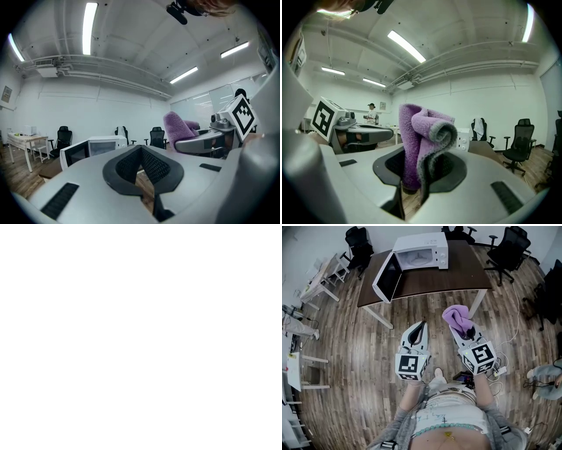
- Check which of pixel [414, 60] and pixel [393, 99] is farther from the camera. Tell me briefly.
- Pixel [393, 99] is the farther one.
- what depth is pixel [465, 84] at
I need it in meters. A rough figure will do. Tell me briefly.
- Depth: 2.1 m.
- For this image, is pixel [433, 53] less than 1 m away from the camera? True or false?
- False
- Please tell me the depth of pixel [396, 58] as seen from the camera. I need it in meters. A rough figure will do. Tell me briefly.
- Approximately 2.3 m.
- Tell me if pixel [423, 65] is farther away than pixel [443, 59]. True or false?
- True
